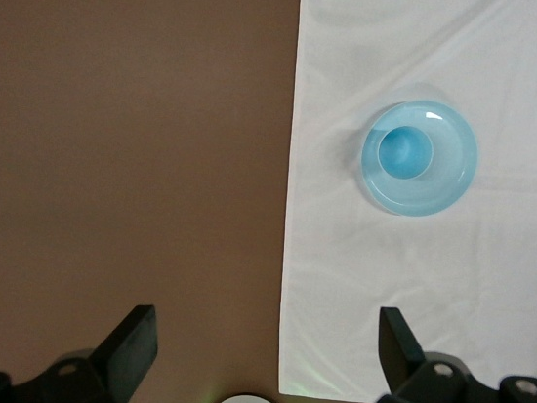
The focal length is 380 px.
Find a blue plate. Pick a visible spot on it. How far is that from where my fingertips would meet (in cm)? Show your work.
Where the fingertips would meet: at (267, 328), depth ≈ 16.4 cm
Blue plate: at (419, 152), depth ≈ 60.0 cm
Forward = object depth - fingertip depth = 60.0 - 16.4 = 43.6 cm
Right of the fingertips ≈ 21.4 cm
Down from the fingertips ≈ -11.5 cm
Distance = √(forward² + right² + down²) = √(43.6² + 21.4² + (-11.5)²) = 49.9 cm
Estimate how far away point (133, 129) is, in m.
0.608
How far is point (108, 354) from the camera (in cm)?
11.6
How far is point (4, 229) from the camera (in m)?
0.641
